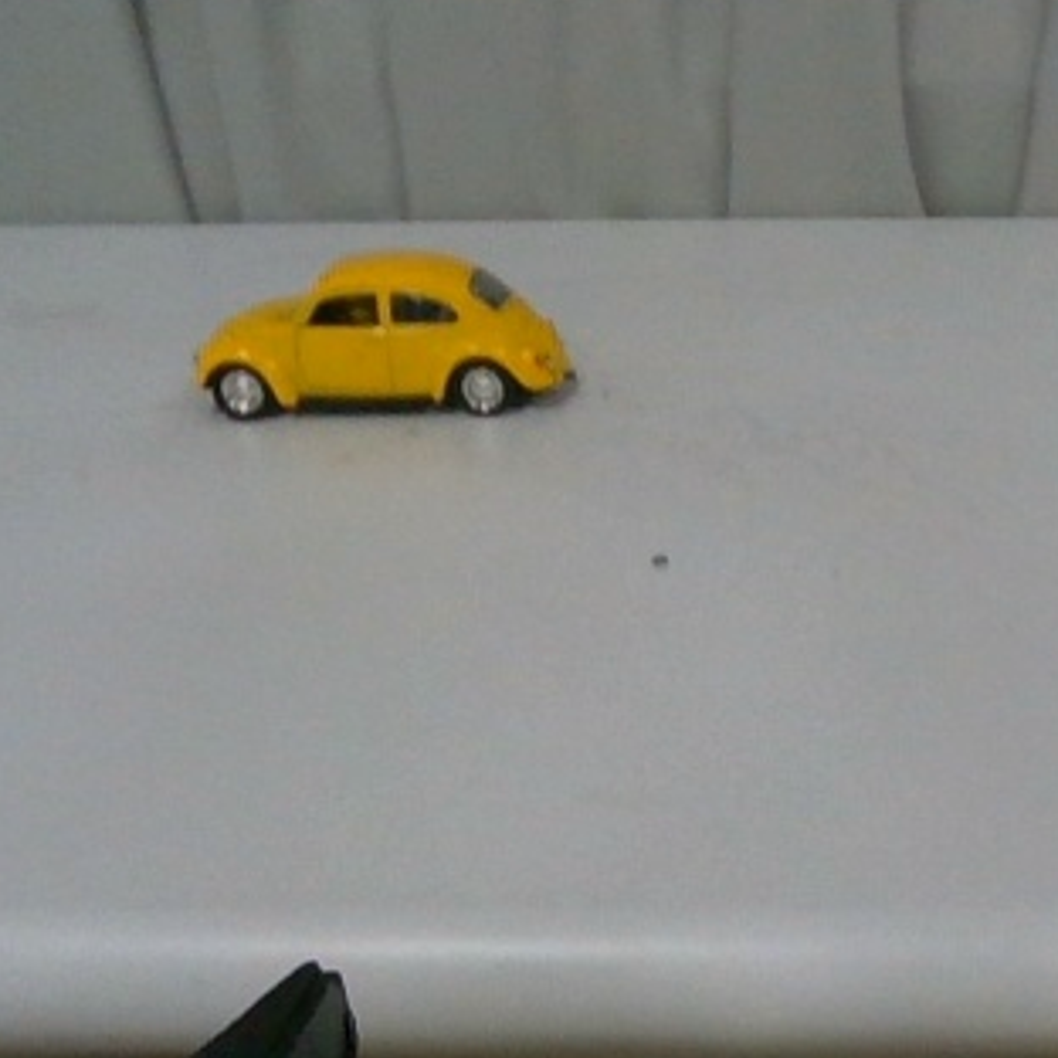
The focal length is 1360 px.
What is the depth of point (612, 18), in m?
0.58
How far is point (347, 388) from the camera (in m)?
0.46
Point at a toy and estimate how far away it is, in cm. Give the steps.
Position in the image: (398, 323)
Edges: (211, 337), (557, 332)
Size in the image = sqrt((557 - 211)**2 + (337 - 332)**2) = 346 px
Actual size ~ 11.9 cm
Depth = focal length * actual size / size in the image = 1360 * 11.9 / 346 = 46.8 cm
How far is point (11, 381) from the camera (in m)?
0.50
